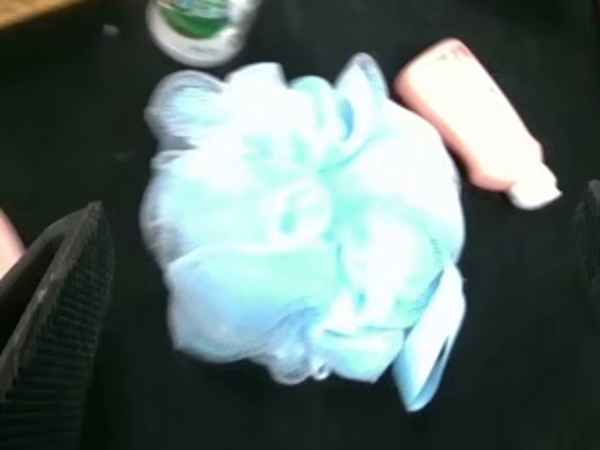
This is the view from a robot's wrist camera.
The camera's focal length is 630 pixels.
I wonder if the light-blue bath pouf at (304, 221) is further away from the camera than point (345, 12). No
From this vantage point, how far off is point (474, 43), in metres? Approx. 0.434 metres
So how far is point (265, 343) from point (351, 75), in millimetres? Approx. 108 millimetres
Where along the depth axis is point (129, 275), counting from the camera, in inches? Approx. 11.4 inches
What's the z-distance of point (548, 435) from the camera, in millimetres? Approx. 342 millimetres
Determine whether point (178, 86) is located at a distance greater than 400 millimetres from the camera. No
